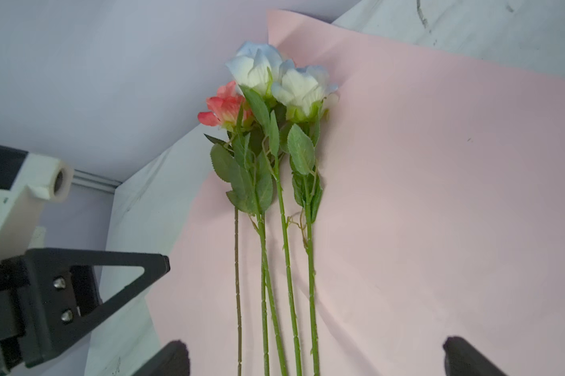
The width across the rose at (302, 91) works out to 6.0cm.
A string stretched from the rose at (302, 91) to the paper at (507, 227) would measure 22.5cm.
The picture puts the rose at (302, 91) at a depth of 29.5cm.
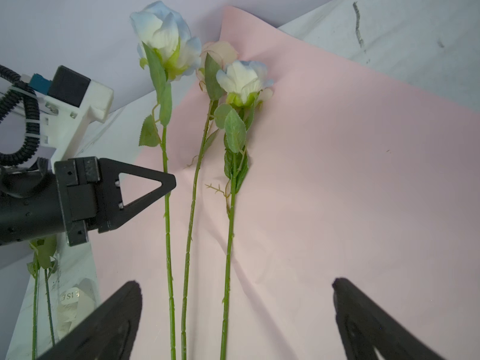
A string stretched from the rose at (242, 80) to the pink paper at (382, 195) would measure 19.7cm.
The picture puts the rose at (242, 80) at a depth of 25.9cm.
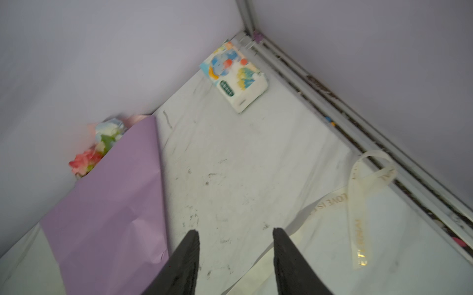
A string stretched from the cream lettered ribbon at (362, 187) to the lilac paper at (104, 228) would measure 49.3cm.
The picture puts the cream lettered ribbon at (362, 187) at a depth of 26.2cm.
